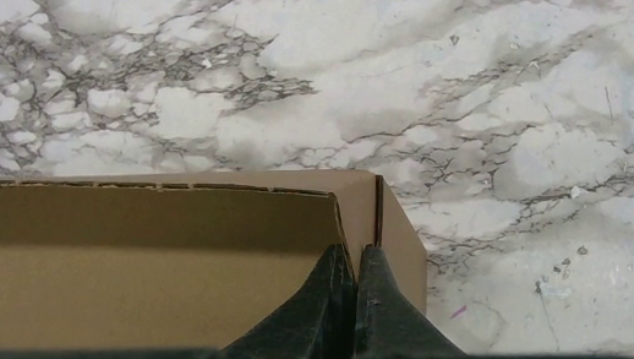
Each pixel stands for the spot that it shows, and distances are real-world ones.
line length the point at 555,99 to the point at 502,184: 6.7 cm.
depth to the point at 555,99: 33.4 cm.
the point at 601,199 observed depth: 31.0 cm.
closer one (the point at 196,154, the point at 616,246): The point at 616,246.
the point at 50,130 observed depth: 43.6 cm.
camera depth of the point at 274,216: 17.1 cm.
